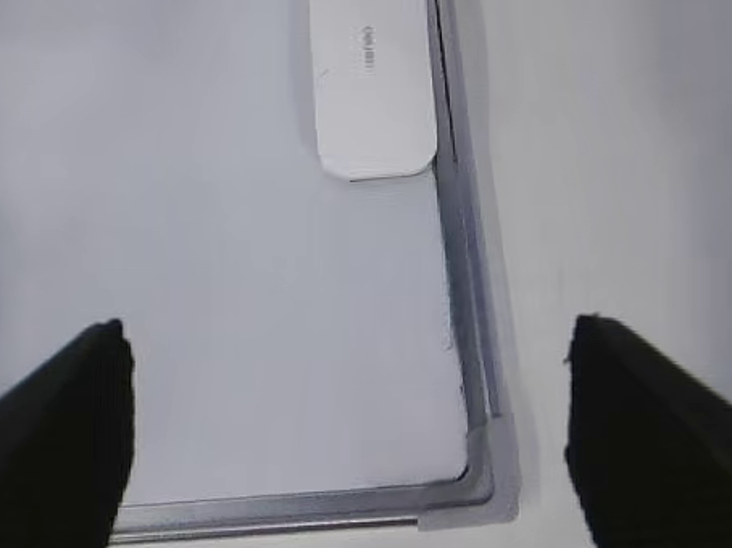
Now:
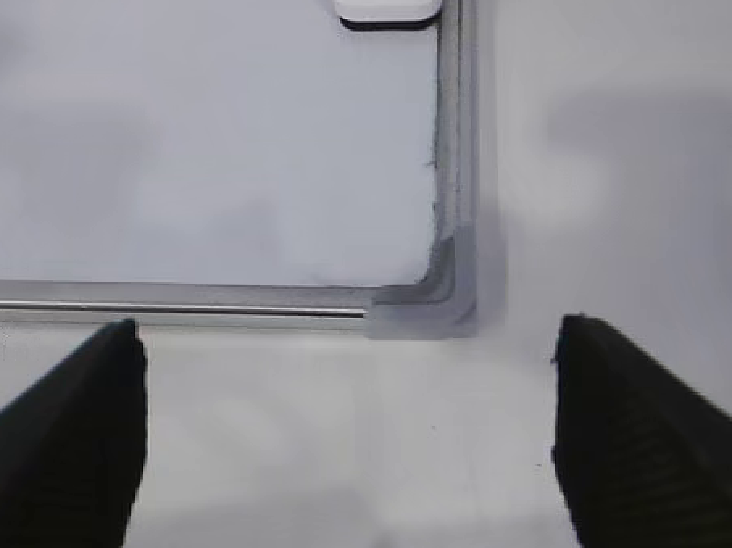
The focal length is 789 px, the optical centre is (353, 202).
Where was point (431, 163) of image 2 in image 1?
[450, 345]
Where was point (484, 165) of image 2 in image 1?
[500, 327]
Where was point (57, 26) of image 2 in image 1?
[47, 208]
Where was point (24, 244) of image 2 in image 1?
hidden
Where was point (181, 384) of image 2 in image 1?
out of view
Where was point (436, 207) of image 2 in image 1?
[462, 390]
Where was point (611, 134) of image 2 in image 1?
[617, 278]
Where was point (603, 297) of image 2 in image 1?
hidden
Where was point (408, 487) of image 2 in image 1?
out of view
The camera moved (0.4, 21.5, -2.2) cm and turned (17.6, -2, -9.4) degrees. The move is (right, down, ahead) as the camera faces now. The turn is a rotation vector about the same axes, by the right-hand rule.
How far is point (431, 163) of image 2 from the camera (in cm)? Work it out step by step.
Match in image 1: (450, 345)
Lens distortion: small
Without the rotation = (450, 345) rotated by (-17.6, 2, 9.4) degrees = (442, 639)
Shift in y = 639 - 163 = 476 px
Pixels from centre = 639 - 202 = 437 px
Depth = (focal length · move down - pixels from centre · move ahead) / shift = (789 · 21.5 - 437 · (-2.2)) / 476 = (16963.5 - (-961.4)) / 476 = 17924.9 / 476 = 37.7 cm
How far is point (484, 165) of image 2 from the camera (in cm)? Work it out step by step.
Match in image 1: (500, 327)
Lens distortion: small
Without the rotation = (500, 327) rotated by (-17.6, 2, 9.4) degrees = (500, 627)
Shift in y = 627 - 165 = 462 px
Pixels from centre = 627 - 202 = 425 px
Depth = (focal length · move down - pixels from centre · move ahead) / shift = (789 · 21.5 - 425 · (-2.2)) / 462 = (16963.5 - (-935)) / 462 = 17898.5 / 462 = 38.7 cm
